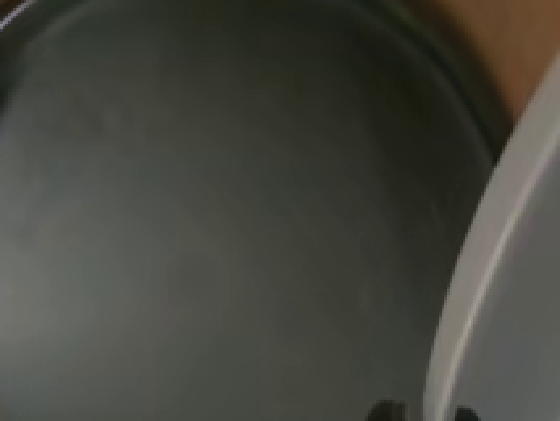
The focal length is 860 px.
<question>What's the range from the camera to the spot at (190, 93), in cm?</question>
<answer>47.0 cm</answer>
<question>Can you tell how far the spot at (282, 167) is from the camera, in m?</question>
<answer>0.452 m</answer>
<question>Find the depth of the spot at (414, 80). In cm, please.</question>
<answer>42.7 cm</answer>
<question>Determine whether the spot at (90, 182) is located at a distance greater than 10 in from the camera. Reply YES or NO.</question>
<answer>YES</answer>
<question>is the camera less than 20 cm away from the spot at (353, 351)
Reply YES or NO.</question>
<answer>NO</answer>
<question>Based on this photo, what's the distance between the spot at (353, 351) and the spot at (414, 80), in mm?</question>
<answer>140 mm</answer>
